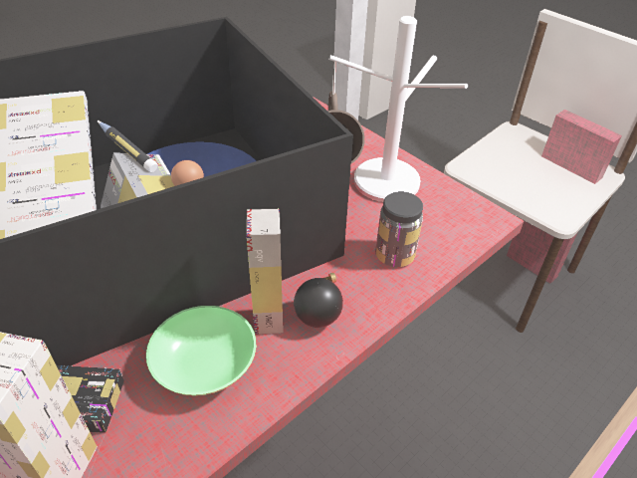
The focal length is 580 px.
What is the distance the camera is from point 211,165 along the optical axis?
103.4cm

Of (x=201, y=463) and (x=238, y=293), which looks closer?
(x=201, y=463)

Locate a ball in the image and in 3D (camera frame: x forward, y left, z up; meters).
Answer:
[185,172], at (0.771, 0.175, 0.087)

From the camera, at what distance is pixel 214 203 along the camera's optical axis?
69.4 centimetres

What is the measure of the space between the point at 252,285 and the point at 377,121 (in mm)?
2225

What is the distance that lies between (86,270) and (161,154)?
0.418 meters

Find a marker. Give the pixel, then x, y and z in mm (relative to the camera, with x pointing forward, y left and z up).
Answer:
(129,147), at (802, 258, 125)

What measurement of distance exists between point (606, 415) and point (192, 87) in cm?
149.4

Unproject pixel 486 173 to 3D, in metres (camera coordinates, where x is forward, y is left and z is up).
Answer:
(1.775, -0.519, 0.202)

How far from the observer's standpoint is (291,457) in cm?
158.7

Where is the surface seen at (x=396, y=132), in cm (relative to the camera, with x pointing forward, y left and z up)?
(94.0, -12.7, 17.3)

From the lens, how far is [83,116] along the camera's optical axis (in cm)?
81.4

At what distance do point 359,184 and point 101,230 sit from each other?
1.581 feet

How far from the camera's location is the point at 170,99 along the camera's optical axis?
1.023 meters

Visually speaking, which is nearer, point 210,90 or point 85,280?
point 85,280

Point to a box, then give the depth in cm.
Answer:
[265,269], 69.5 cm

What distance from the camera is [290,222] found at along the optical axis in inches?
30.80

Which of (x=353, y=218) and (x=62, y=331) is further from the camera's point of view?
(x=353, y=218)

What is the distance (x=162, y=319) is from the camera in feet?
2.537

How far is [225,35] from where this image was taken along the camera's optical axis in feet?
3.281
